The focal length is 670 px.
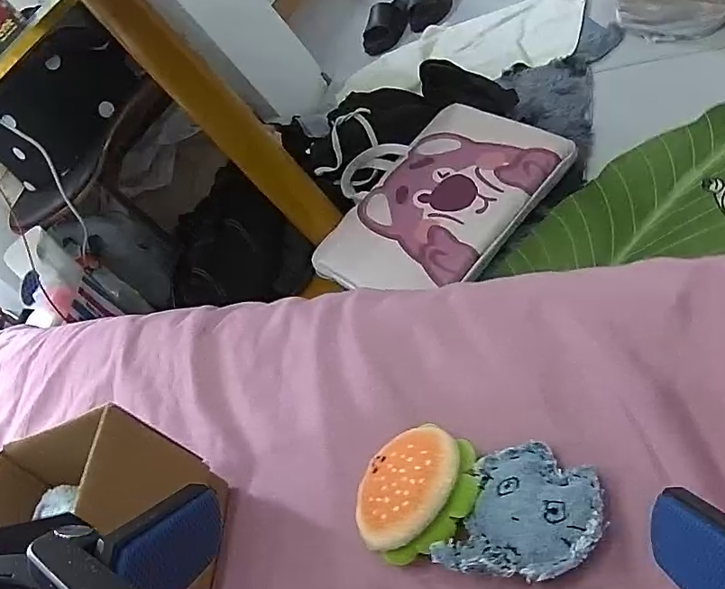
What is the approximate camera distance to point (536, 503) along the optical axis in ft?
0.744

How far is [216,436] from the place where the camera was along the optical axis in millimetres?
389

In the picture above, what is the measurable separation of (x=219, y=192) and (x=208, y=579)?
1.049 m

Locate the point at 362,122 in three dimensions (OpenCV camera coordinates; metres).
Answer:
(-0.003, -0.296, 1.133)

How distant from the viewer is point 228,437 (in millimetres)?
381

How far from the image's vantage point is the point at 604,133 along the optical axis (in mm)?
983

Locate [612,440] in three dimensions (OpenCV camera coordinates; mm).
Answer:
(93, 55, 235)

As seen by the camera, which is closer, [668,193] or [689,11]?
[668,193]

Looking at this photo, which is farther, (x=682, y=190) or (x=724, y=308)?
(x=682, y=190)

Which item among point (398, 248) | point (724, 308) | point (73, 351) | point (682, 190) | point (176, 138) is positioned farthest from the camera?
point (176, 138)

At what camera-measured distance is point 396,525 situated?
0.816 ft

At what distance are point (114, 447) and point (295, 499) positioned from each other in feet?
0.307

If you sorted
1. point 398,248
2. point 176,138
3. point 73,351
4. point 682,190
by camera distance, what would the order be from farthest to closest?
point 176,138, point 398,248, point 682,190, point 73,351

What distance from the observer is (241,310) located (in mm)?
444

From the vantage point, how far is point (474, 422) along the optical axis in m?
0.280

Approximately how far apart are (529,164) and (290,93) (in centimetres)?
82.0

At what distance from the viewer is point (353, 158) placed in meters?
1.154

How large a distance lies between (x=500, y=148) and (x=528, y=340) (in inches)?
28.98

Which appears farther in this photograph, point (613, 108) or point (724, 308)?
point (613, 108)

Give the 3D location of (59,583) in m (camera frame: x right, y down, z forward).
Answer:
(-0.039, 0.035, 0.073)

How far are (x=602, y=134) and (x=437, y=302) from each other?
77.6cm

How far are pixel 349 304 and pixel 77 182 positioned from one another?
957mm

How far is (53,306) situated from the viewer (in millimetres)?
1185
